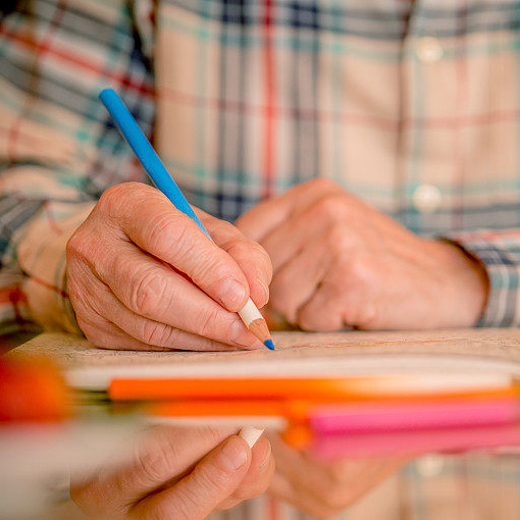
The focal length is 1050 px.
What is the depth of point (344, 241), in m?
0.631
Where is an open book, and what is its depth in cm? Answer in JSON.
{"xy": [374, 354], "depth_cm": 46.5}
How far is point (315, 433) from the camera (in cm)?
40.1
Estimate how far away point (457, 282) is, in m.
0.673
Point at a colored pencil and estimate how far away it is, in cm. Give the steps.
Location: (306, 386)
Edge pixels: (107, 390), (508, 386)
Span in the image = √((508 − 107)² + (390 − 386)²) = 401 px
True span ≈ 16.3 cm
Distance from the camera = focal length × true span / span in the image = 1050 × 16.3 / 401 = 42.7 cm
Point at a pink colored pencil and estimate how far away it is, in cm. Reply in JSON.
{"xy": [416, 415], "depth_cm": 40.3}
